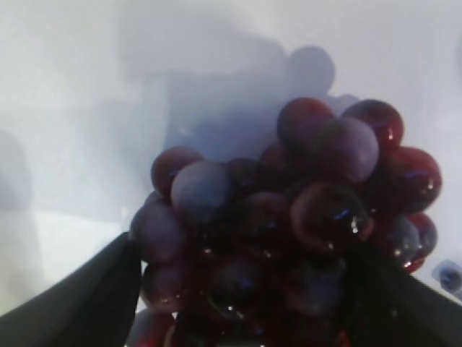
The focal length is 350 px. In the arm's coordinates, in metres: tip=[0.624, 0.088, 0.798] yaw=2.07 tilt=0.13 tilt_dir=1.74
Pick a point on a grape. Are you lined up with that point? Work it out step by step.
Grape: at (175, 158)
Spot straight below the gripper: (237, 255)
Gap right in the picture ≈ -0.020 m
Gap up in the picture ≈ 0.032 m
Picture right, in the arm's axes = (cos(yaw), sin(yaw)) = (cos(2.07), sin(2.07)) = (-0.479, 0.878)
Picture up, in the arm's axes = (-sin(yaw), cos(yaw)) = (-0.878, -0.479)
Move = gap right · picture right + gap up · picture up = -0.020 · (-0.479, 0.878) + 0.032 · (-0.878, -0.479) = (-0.019, -0.033) m
Goal = tip + move = (0.624, 0.088) + (-0.019, -0.033) = (0.605, 0.055) m
Distance to move = √((-0.019)² + (-0.033)²) = 0.038 m
Lined up (within 0.02 m)? 0.038 ≥ 0.02, so no
